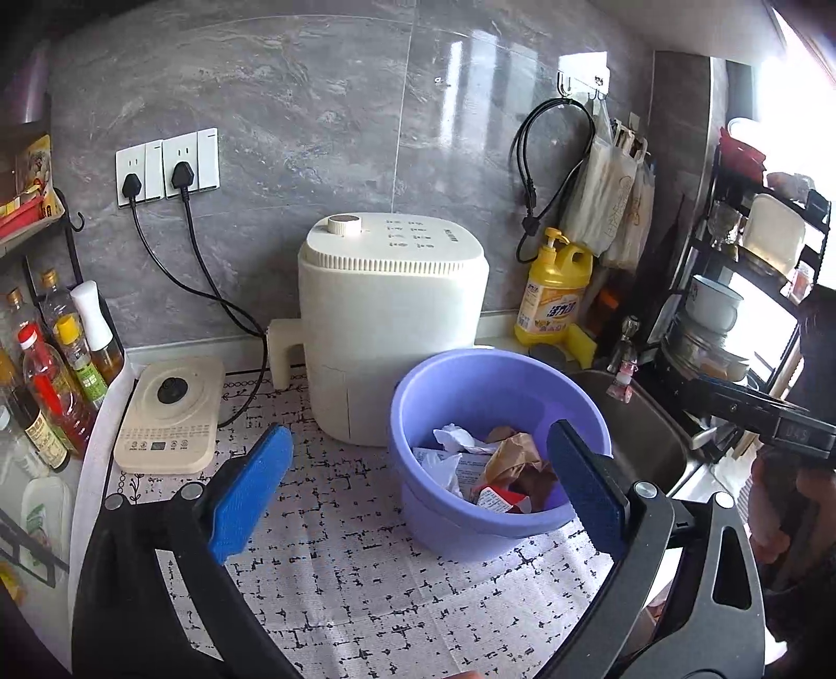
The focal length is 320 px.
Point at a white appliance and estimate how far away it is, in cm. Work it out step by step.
Pixel: (386, 318)
Endpoints: (299, 292), (445, 350)
Apparent span = sqrt((445 - 299)^2 + (350 - 292)^2) = 157 px
Actual span: about 15.8 cm
Distance = focal length * actual span / apparent span = 320 * 15.8 / 157 = 32.2 cm
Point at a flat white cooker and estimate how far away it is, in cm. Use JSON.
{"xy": [167, 418], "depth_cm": 34.5}
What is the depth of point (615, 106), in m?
0.452
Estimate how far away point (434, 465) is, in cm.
30.1
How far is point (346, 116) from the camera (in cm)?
36.2
